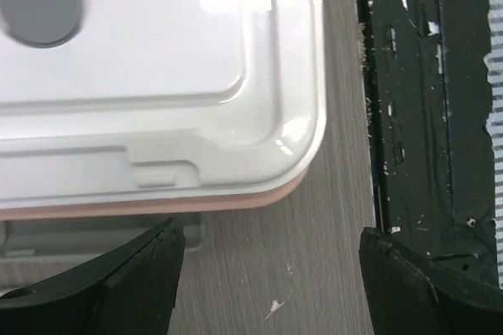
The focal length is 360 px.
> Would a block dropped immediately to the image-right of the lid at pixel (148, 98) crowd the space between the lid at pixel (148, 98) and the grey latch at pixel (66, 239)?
no
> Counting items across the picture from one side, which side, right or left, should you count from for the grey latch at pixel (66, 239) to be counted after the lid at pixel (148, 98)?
right
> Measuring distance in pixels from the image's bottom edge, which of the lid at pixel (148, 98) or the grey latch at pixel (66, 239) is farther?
the lid
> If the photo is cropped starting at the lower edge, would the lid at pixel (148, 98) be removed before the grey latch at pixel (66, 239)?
no
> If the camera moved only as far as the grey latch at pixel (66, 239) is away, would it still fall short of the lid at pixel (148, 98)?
no
